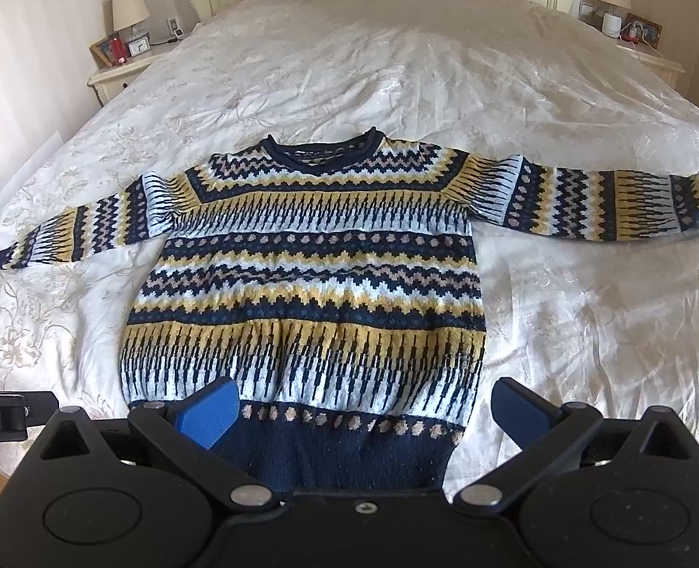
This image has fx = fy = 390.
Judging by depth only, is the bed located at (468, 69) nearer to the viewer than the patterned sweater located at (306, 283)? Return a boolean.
False
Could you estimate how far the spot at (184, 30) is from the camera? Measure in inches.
It's roughly 61.2 inches from the lens.
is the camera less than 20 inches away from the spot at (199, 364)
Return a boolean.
True
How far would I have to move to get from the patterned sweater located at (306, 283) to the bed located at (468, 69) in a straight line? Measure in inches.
27.7 inches
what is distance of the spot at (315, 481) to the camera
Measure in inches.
Its depth is about 11.4 inches.
